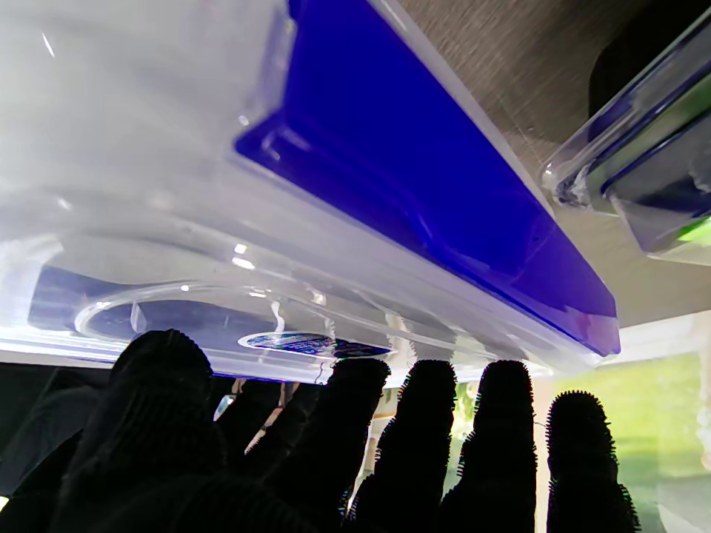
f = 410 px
Is pixel (641, 267) or pixel (675, 317) the nearer one?
pixel (641, 267)
How far is it from pixel (702, 143) over to pixel (651, 415)?
around 38.4 cm
3 cm: is pixel (702, 143) farther than that from the camera?
yes
Is it pixel (651, 415) or pixel (515, 112) that's farther from the camera?
pixel (651, 415)
Pixel (652, 235): less than 4 cm from camera?
no
Need depth of pixel (539, 86) from the camera.
around 11.8 cm
Distance between pixel (515, 112) and pixel (675, 317) please
around 35.0 cm
